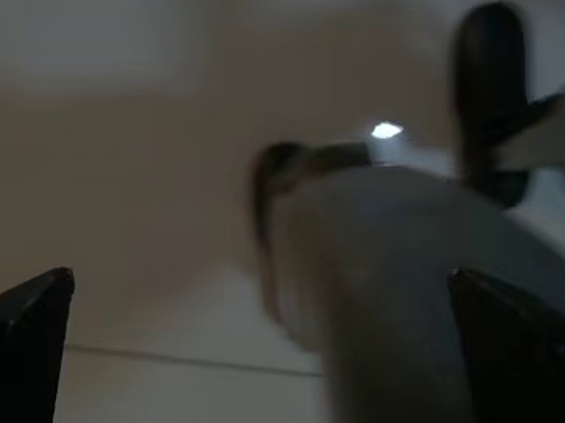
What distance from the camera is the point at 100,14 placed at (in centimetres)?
50.3

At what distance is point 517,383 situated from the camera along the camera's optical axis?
0.291ft

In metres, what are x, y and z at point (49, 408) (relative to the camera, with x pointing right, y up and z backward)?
(-0.036, -0.031, -0.093)

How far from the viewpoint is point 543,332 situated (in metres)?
0.087

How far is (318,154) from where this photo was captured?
0.413m

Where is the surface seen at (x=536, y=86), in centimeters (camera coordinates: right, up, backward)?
(22.5, 11.1, -58.0)

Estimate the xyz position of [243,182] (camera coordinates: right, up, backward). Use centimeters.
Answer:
(-3.5, 2.5, -54.8)

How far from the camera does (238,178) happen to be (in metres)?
0.547

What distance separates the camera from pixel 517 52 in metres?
0.506

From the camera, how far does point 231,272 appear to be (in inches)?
22.16

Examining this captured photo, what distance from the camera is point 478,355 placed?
0.099 m

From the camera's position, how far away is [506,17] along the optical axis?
50.3cm
